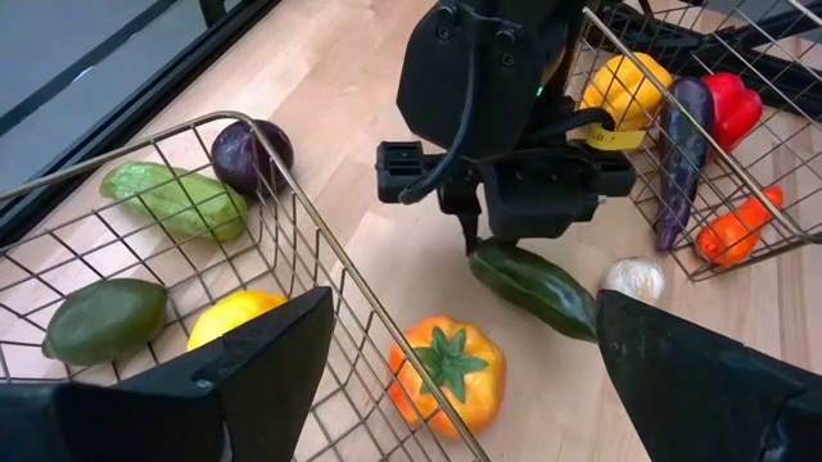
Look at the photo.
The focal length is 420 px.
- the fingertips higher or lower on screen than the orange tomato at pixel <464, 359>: Higher.
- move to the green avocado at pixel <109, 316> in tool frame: Left 0.215 meters, down 0.090 meters, forward 0.143 meters.
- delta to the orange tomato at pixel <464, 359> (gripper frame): Right 0.022 meters, down 0.115 meters, forward 0.132 meters.
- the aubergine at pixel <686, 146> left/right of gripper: Right.
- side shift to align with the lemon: Left 0.116 meters.
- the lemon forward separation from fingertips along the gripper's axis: 0.134 meters.
